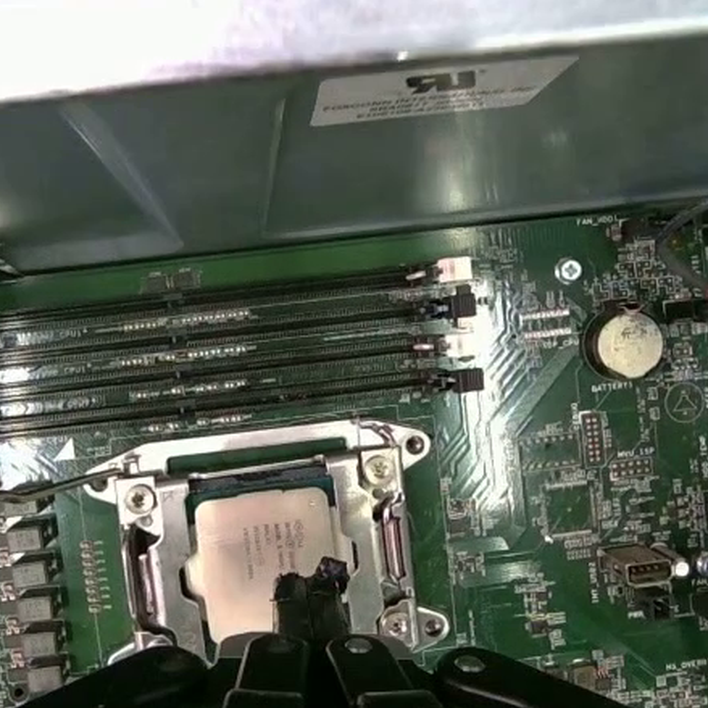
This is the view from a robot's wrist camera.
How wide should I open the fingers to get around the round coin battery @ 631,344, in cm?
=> 2.3 centimeters
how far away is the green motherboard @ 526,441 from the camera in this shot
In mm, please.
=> 194 millimeters
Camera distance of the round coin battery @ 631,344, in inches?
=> 7.4 inches
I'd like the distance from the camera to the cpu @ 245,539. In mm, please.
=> 184 millimeters
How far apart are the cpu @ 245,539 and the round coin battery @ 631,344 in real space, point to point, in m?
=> 0.128 meters
